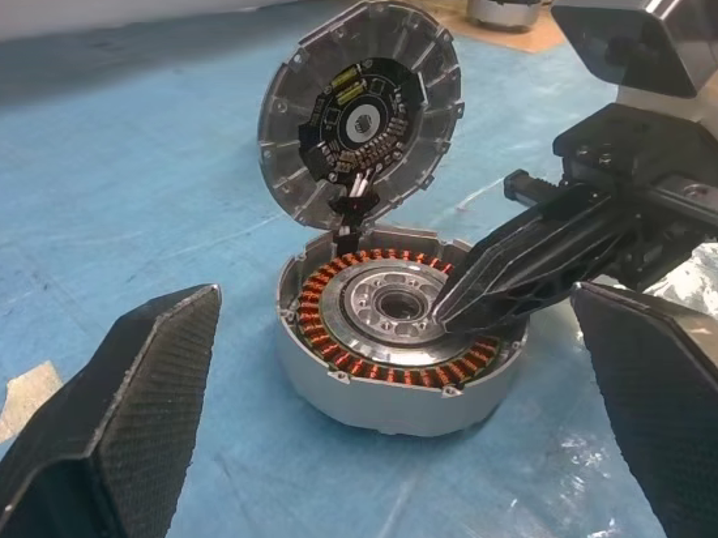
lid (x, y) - (358, 123)
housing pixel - (397, 336)
